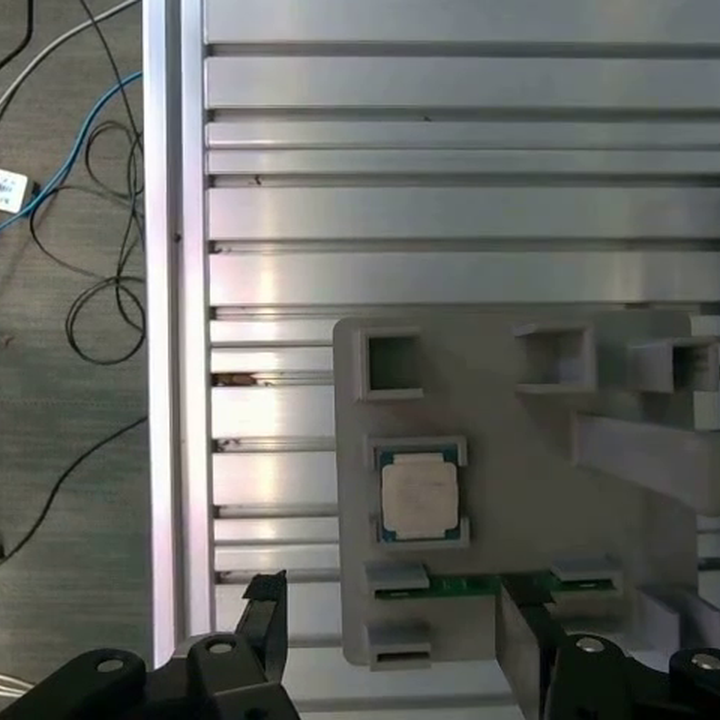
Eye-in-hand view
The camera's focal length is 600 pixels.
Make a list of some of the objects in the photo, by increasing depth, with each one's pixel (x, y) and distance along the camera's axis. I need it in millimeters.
1. green RAM module: [465, 585]; 341 mm
2. black cable: [129, 305]; 1186 mm

